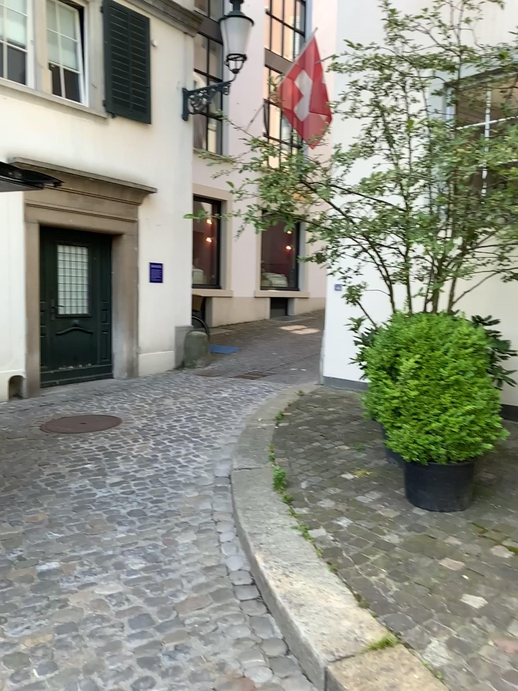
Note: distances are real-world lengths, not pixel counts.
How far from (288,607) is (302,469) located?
1.55m

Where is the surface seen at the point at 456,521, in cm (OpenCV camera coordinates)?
(103, 93, 302)

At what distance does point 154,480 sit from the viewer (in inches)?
153

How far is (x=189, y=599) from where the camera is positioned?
2475mm

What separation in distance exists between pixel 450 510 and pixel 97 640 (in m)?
1.90

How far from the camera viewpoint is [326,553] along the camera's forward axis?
270cm

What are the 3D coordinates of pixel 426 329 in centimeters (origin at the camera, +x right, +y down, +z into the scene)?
(90, -8, 313)

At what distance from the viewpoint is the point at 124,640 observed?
219cm

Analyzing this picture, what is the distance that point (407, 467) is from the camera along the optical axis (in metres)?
3.34

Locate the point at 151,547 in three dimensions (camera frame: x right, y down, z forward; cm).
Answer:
(-56, 104, 294)

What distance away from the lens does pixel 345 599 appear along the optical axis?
2.31 metres

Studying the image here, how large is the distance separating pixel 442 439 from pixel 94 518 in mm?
1980

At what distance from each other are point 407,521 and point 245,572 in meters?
0.90

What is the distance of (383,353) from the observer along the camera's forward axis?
3215mm

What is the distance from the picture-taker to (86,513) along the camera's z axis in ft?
10.9

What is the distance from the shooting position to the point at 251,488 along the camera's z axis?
3.57 metres
